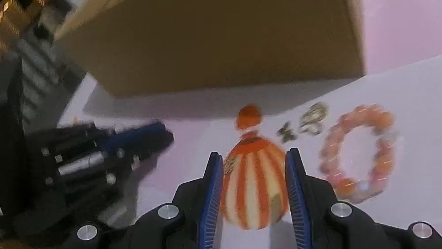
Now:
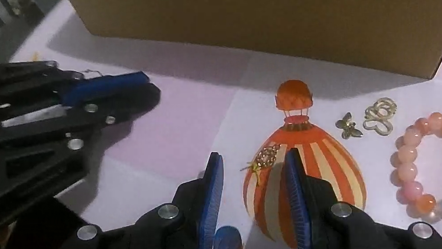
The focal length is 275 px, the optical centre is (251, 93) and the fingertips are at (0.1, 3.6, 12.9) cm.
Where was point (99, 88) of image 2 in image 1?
[127, 138]
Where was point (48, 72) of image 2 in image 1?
[89, 131]
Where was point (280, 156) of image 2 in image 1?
[236, 164]
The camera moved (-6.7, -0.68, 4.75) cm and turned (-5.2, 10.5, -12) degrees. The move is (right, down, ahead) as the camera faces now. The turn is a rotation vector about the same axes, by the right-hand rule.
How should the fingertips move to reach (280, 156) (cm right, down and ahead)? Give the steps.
Same point in image 1: (236, 164)
Lens distortion: small
Corrected for the turn = (236, 164) rotated by (5.2, -10.5, 12) degrees = (173, 130)
Shift in x = 173 − 280 = -107 px
Pixels from centre = 173 − 251 = -78 px
Depth = (focal length × move right − pixels from centre × move ahead) / shift = (275 × (-6.7) − (-78) × 4.75) / (-107) = (-1842.5 − (-370.5)) / (-107) = -1472 / (-107) = 13.8 cm
Right of the camera = (x − centre x) × depth / focal length = (280 − 251) × 13.8 / 275 = 1.5 cm
Down from the camera = (y − centre y) × depth / focal length = (156 − 93) × 13.8 / 275 = 3.2 cm
Offset = (right, down, depth) − fingertips = (1.5, 3.2, 13.8) − (0.1, 3.6, 12.9) = (1.4, -0.4, 0.9) cm
Would closing now pinch that exact spot? maybe
